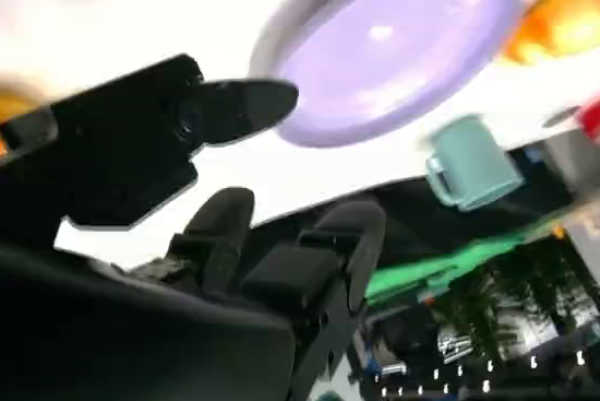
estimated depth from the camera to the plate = 33.3 cm
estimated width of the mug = 9.4 cm
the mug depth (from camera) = 51.1 cm
